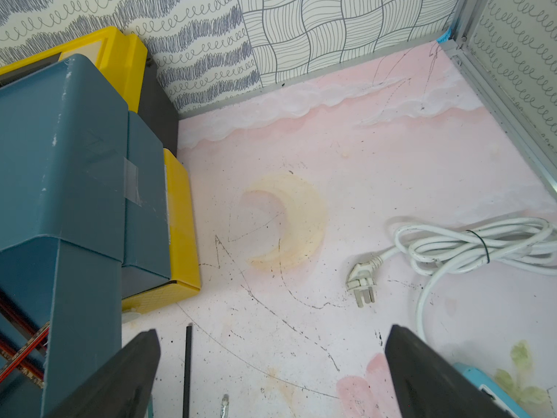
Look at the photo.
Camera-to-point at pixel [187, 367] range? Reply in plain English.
31.6 cm.

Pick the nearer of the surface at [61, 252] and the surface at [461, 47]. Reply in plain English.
It's the surface at [61, 252].

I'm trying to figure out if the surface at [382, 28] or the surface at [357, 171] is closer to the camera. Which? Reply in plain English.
the surface at [357, 171]

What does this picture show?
A pale pink, scribbled-on surface with a yellow crescent moon design holds a coiled white power cable, a blue and yellow box-like object and a few thin items, with dark gripper fingers at the bottom edge.

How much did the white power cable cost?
The photo can't show what the cable cost.

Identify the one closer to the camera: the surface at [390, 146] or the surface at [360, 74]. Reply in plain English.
The surface at [390, 146], by the look of it.

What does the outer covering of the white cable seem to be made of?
Plastic or rubber

